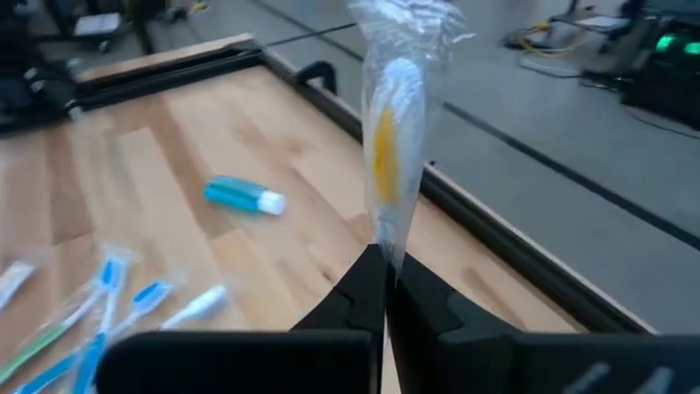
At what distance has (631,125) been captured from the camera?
6.833 ft

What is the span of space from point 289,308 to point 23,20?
55.0 centimetres

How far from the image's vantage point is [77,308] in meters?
0.305

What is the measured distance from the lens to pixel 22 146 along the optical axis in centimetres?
49.2

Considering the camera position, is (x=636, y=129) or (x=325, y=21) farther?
(x=325, y=21)

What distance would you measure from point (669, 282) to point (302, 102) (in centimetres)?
150.9

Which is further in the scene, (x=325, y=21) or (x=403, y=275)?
(x=325, y=21)

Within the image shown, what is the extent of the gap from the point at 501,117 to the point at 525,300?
2101 mm

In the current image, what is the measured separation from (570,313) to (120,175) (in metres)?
0.509

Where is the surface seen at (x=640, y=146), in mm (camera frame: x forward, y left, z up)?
(1935, -1594, 290)

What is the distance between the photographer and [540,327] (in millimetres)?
289

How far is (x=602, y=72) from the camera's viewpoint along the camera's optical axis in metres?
2.478

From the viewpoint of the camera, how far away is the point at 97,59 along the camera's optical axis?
2866mm

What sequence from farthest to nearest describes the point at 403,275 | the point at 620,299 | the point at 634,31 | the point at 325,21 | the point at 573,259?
the point at 325,21 > the point at 634,31 > the point at 573,259 > the point at 620,299 > the point at 403,275

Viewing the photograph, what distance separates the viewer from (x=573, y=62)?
2.706 metres

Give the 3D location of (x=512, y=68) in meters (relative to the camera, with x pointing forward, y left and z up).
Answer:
(2.680, -1.230, 0.989)

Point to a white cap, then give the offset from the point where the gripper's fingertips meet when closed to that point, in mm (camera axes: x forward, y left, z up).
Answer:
(271, 203), offset (267, 93, 14)

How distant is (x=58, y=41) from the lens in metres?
2.996
